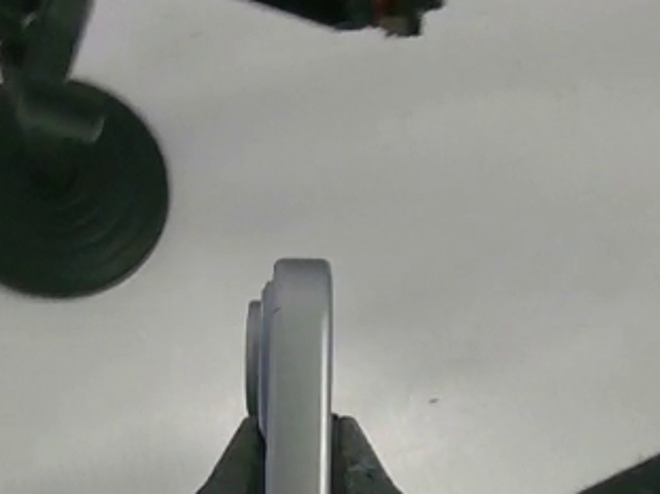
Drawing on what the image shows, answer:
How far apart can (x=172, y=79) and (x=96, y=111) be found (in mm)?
229

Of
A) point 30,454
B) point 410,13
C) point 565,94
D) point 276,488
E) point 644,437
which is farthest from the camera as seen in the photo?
point 565,94

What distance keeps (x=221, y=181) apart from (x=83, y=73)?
0.295 feet

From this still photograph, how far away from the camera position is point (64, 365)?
397mm

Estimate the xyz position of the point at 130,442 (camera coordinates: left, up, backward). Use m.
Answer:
(0.097, -0.094, -0.393)

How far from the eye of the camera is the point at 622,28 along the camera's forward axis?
509 mm

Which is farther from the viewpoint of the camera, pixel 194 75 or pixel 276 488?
pixel 194 75

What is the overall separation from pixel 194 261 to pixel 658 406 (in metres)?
0.26

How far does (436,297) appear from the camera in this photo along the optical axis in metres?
0.44

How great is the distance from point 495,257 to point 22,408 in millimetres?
256

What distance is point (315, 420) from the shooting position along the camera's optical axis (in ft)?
0.32

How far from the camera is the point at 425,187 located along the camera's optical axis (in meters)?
0.46

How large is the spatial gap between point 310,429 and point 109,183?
33.4 centimetres

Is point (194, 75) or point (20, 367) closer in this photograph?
point (20, 367)

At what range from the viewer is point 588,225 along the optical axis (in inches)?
18.54

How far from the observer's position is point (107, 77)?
43.9 cm

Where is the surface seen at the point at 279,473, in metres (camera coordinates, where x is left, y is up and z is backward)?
(0.006, -0.027, -0.095)

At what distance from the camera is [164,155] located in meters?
0.42

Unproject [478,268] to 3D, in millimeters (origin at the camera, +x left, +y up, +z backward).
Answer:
(-80, -12, -452)

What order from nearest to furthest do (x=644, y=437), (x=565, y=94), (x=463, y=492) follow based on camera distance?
(x=463, y=492), (x=644, y=437), (x=565, y=94)

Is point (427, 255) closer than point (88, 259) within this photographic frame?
No

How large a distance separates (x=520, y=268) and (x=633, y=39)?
0.16 m

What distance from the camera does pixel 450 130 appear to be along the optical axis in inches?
18.48
